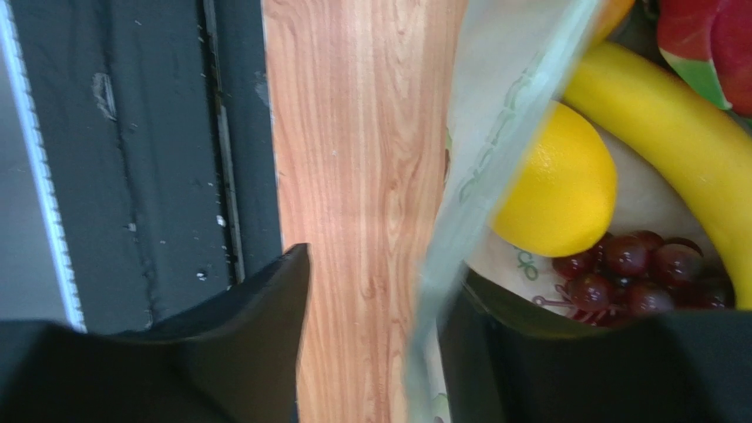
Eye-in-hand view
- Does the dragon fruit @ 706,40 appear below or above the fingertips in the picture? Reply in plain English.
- The dragon fruit @ 706,40 appears above the fingertips in the picture.
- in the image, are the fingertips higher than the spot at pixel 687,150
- No.
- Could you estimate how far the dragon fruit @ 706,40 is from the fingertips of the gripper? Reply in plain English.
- About 16.0 cm from the dragon fruit @ 706,40.
